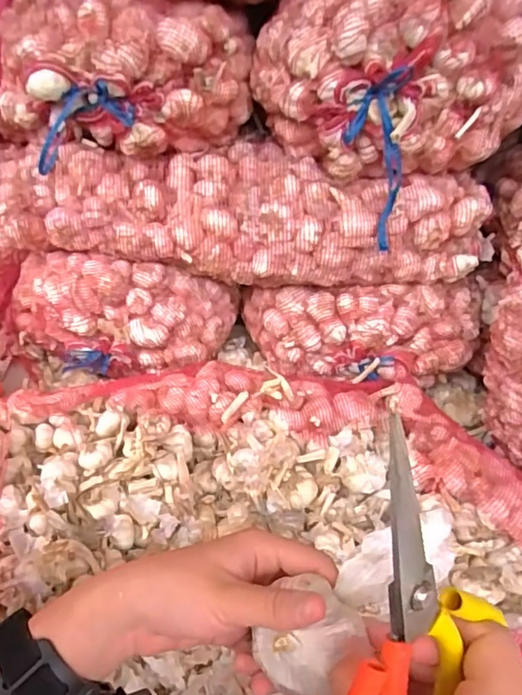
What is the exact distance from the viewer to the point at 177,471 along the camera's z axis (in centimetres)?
69.6

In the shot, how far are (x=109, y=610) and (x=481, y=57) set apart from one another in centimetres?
74.3

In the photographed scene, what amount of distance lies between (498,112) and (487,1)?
4.82 inches

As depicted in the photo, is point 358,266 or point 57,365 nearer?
point 358,266

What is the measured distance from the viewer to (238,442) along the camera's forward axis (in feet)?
2.342

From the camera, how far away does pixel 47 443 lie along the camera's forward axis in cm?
72.7

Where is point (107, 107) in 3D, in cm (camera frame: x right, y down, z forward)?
(-21.5, -32.4, 74.0)

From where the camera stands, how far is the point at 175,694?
493 mm

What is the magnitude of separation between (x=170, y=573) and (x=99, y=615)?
42 millimetres

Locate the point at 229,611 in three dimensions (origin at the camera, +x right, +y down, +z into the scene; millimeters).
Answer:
(-16, 133, 249)

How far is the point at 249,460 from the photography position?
2.144ft

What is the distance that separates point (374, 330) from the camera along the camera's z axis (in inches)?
33.72

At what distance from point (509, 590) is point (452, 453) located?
0.189 metres

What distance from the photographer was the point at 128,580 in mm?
259

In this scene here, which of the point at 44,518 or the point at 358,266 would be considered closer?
the point at 44,518

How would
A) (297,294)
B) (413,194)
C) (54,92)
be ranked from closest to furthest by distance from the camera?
(54,92) → (413,194) → (297,294)

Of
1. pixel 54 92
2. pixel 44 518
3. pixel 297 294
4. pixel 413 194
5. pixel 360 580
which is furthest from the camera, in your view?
pixel 297 294

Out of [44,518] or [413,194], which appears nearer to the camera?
[44,518]

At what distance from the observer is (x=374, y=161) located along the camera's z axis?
30.80 inches

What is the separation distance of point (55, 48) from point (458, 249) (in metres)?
0.640

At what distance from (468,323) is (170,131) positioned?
54.4cm

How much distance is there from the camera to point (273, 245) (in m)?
0.792

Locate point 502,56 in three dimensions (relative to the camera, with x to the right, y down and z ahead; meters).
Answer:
(0.278, -0.338, 0.709)
